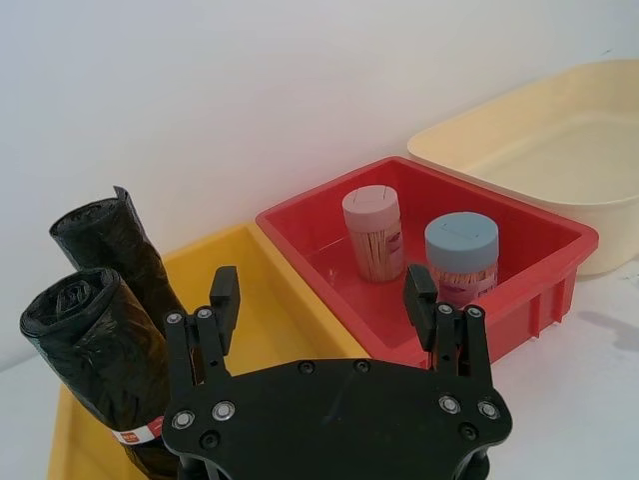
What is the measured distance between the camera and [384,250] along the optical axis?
0.358 meters

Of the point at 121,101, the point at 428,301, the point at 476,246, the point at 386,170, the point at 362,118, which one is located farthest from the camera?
the point at 362,118

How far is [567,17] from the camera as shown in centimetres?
56.7

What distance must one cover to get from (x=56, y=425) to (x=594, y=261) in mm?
399

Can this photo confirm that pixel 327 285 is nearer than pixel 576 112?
Yes

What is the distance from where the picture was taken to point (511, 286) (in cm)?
24.7

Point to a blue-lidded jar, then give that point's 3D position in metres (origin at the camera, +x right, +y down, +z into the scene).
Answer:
[460, 255], at (0.094, 0.007, 0.264)

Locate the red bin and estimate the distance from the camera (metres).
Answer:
(520, 300), 0.240 metres

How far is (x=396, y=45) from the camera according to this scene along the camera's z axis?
0.469 metres

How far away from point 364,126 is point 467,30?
185 mm

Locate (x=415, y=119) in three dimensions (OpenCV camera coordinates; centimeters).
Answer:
(12.7, -16.6, 52.1)

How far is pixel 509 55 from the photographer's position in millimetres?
546

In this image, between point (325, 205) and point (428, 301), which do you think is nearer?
point (428, 301)

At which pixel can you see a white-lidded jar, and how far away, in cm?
(374, 232), 34.7 cm

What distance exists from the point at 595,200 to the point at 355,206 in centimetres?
26.4

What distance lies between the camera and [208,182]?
438 millimetres

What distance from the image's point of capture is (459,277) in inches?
10.78

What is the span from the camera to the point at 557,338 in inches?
11.16

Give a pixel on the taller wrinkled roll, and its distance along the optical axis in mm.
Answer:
[115,250], 246 mm

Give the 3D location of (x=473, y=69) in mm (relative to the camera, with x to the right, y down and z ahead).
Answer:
(208, -237, 530)

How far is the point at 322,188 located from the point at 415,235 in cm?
11.2

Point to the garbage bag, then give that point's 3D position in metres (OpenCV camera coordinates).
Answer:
(100,350), at (-0.092, 0.044, 0.163)
